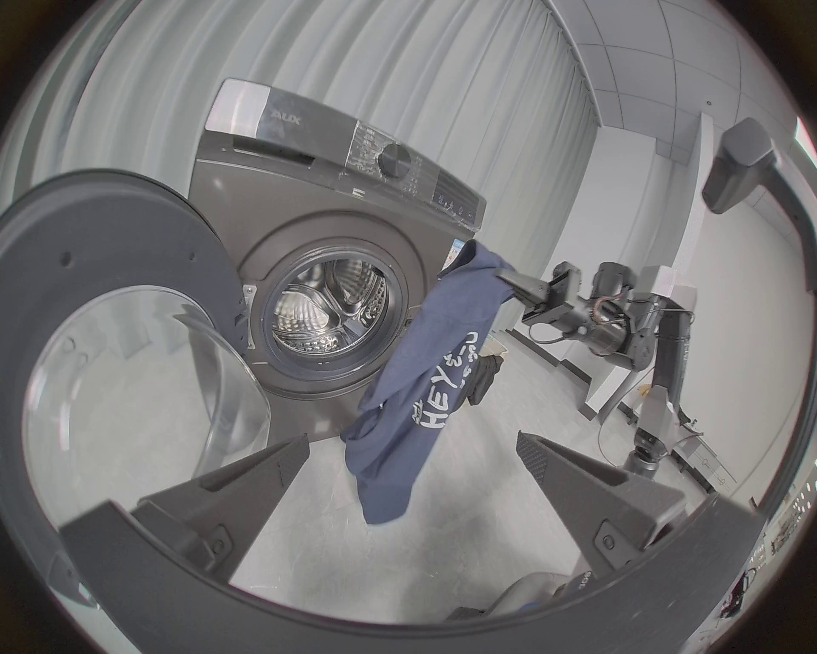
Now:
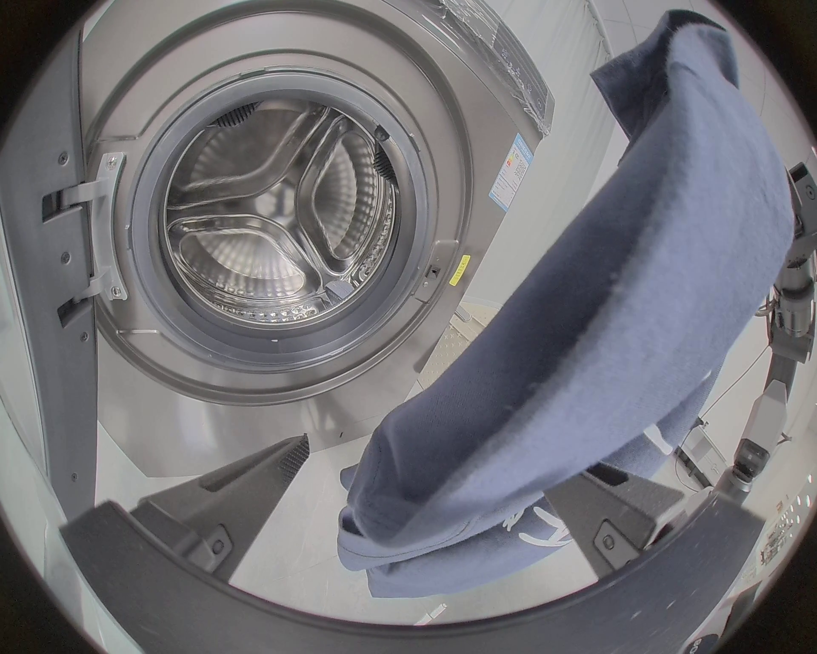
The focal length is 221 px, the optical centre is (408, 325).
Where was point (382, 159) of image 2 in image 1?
[376, 270]
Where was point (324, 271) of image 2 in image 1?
[342, 314]
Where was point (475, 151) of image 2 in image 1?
[426, 260]
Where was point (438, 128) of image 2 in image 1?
[403, 255]
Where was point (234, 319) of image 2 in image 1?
[299, 353]
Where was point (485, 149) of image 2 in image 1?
[433, 256]
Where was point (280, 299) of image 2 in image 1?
[313, 334]
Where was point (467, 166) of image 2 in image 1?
[422, 268]
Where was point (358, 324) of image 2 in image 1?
[368, 353]
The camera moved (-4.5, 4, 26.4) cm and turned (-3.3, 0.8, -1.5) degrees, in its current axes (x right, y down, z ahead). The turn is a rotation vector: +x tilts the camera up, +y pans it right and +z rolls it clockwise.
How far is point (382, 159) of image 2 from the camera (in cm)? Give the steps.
Match in image 1: (376, 270)
Lens distortion: too large to triangulate
Depth ≈ 22.1 cm
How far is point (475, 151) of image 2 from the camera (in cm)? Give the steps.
Match in image 1: (426, 260)
Lens distortion: too large to triangulate
Depth ≈ 22.8 cm
